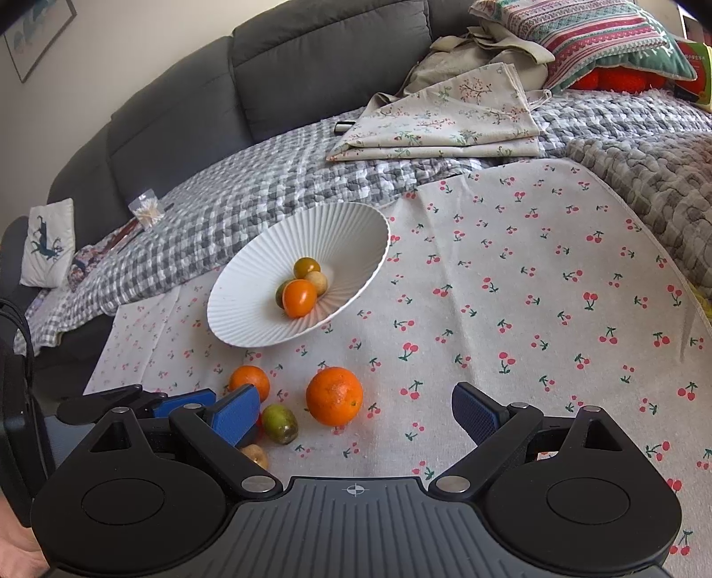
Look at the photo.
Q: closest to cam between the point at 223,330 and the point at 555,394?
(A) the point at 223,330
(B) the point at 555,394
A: B
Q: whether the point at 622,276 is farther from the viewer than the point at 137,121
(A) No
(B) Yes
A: A
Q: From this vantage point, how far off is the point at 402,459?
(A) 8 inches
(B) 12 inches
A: A
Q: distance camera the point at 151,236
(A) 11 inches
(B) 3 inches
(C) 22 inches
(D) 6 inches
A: C
